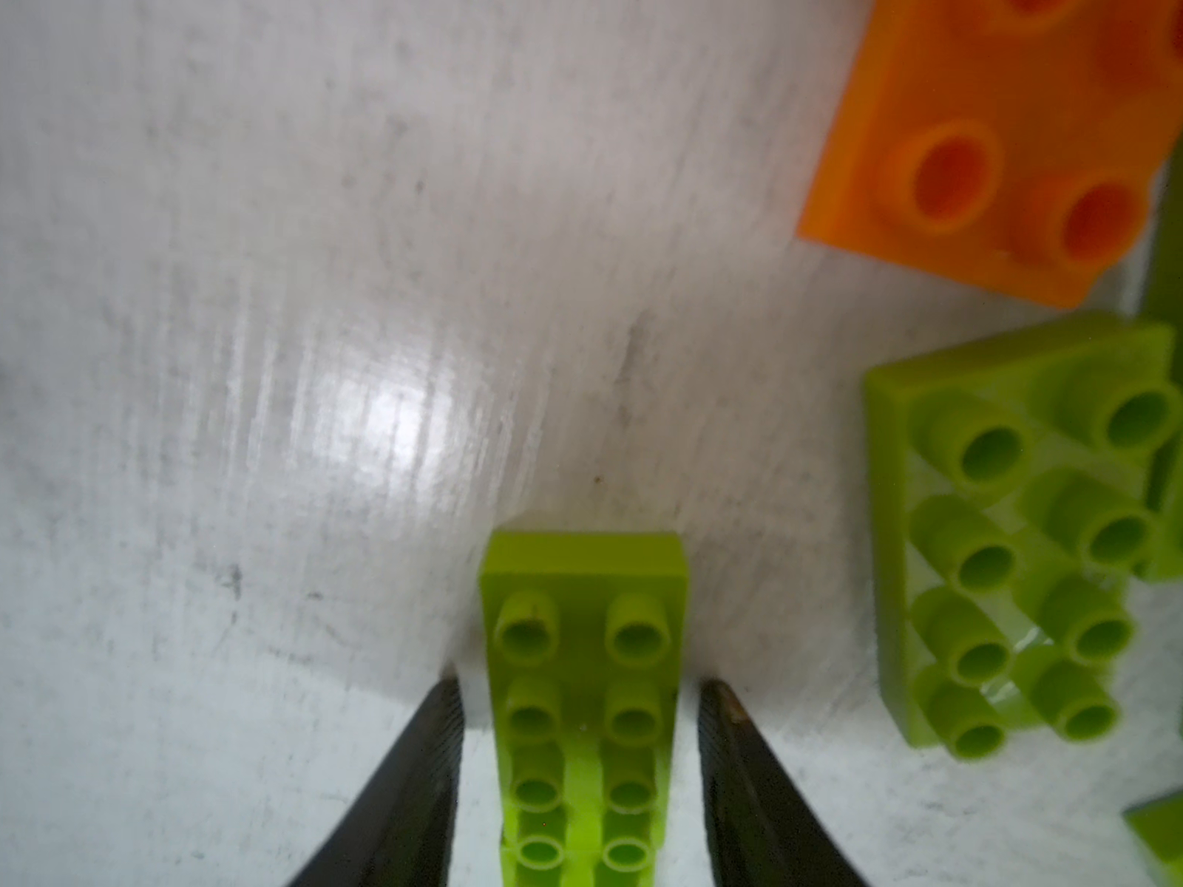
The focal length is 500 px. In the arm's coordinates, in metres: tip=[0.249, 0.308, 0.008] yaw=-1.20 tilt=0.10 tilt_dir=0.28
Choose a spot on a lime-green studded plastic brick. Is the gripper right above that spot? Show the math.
Lime-green studded plastic brick: at (1017, 429)
Where the gripper would land: (577, 721)
Gap right in the image ≈ 0.055 m
Gap up in the image ≈ 0.060 m
Image right, in the arm's axes = (cos(yaw), sin(yaw)) = (cos(-1.20), sin(-1.20)) = (0.362, -0.932)
Image up, in the arm's axes = (-sin(yaw), cos(yaw)) = (0.932, 0.362)
Move = gap right × image right + gap up × image up = 0.055 × (0.362, -0.932) + 0.060 × (0.932, 0.362) = (0.076, -0.030) m
Goal = tip + move = (0.249, 0.308) + (0.076, -0.030) = (0.325, 0.278) m
Length of the move = √(0.076² + (-0.030)²) = 0.082 m
Lined up (within 0.02 m)? 0.082 ≥ 0.02, so no
